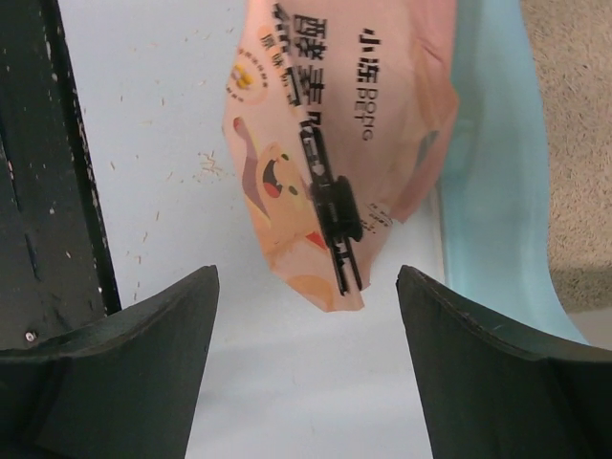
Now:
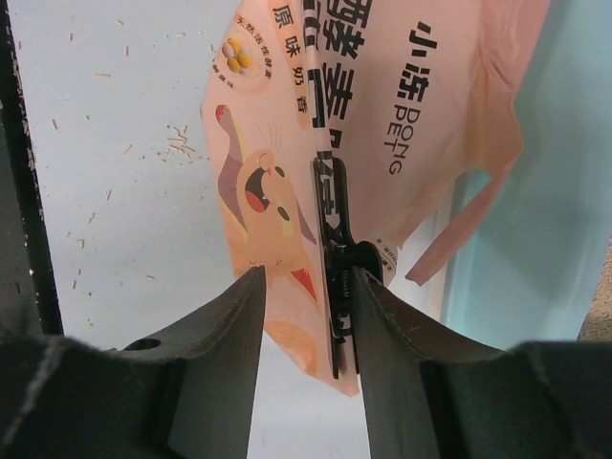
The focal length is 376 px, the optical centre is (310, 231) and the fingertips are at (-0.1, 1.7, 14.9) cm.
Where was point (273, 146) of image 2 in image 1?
[278, 139]
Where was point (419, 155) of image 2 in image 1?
[384, 123]
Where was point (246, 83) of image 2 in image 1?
[251, 96]
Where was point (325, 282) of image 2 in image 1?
[320, 219]
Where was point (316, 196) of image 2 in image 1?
[305, 156]
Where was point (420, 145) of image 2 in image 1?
[383, 115]
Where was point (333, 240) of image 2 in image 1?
[320, 184]
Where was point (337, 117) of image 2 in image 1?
[315, 102]
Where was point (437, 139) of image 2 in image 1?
[395, 109]
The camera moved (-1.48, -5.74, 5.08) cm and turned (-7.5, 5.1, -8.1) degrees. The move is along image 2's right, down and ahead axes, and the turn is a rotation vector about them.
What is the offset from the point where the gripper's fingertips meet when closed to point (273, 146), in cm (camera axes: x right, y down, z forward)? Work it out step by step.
Same point in image 1: (278, 139)
Lens distortion: small
Without the rotation = (278, 139) rotated by (7.5, -5.1, 8.1) degrees = (260, 77)
Shift in y = 77 − 146 = -69 px
Pixels from centre = 77 − 231 = -154 px
Depth = (focal length × move down − pixels from centre × move ahead) / shift = (376 × (-5.74) − (-154) × 5.08) / (-69) = (-2158.24 − (-782.32)) / (-69) = -1375.92 / (-69) = 19.9 cm
Right of the camera = (x − centre x) × depth / focal length = (273 − 310) × 19.9 / 376 = -2.0 cm
Down from the camera = (y − centre y) × depth / focal length = (146 − 231) × 19.9 / 376 = -4.5 cm
From the fingertips = (right, down, depth) − fingertips = (-2.0, -4.5, 19.9) − (-0.1, 1.7, 14.9) = (-1.9, -6.2, 5.0) cm
If I closed now, would that point be between the fingertips? no
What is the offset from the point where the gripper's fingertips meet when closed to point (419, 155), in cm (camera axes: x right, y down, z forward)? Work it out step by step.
Same point in image 1: (384, 123)
Lens distortion: small
Without the rotation = (384, 123) rotated by (7.5, -5.1, 8.1) degrees = (371, 79)
Shift in y = 79 − 155 = -76 px
Pixels from centre = 79 − 231 = -152 px
Depth = (focal length × move down − pixels from centre × move ahead) / shift = (376 × (-5.74) − (-152) × 5.08) / (-76) = (-2158.24 − (-772.16)) / (-76) = -1386.08 / (-76) = 18.2 cm
Right of the camera = (x − centre x) × depth / focal length = (419 − 310) × 18.2 / 376 = 5.3 cm
Down from the camera = (y − centre y) × depth / focal length = (155 − 231) × 18.2 / 376 = -3.7 cm
From the fingertips = (right, down, depth) − fingertips = (5.3, -3.7, 18.2) − (-0.1, 1.7, 14.9) = (5.4, -5.4, 3.3) cm
If I closed now, would that point be between the fingertips? no
